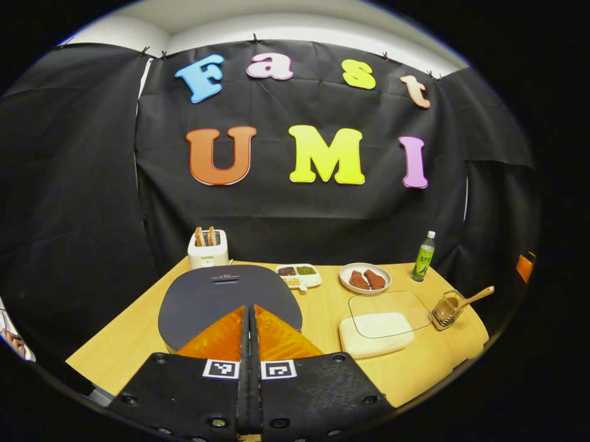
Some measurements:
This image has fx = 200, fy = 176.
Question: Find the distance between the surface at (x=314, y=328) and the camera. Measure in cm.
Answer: about 41.9 centimetres

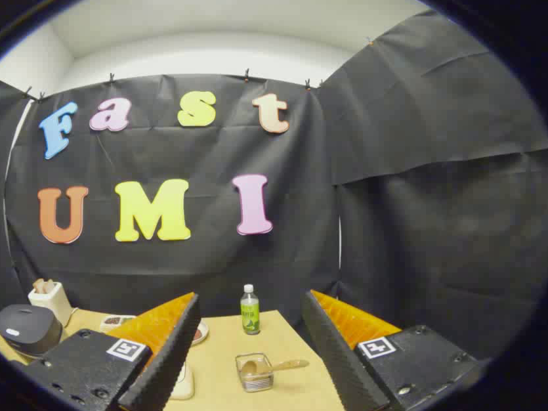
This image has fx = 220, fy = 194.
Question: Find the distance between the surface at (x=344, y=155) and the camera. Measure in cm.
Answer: about 97.7 centimetres

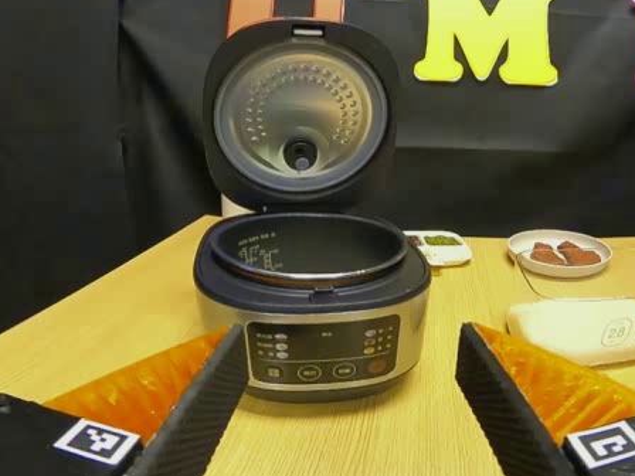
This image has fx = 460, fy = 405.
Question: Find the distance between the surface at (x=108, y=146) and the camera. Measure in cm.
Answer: about 99.9 centimetres

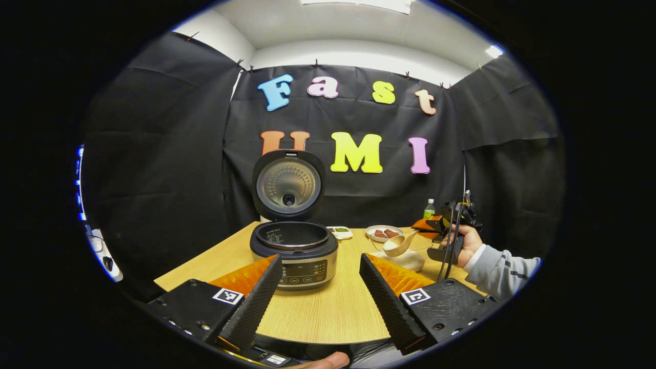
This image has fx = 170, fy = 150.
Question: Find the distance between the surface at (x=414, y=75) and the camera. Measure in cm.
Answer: about 99.0 centimetres

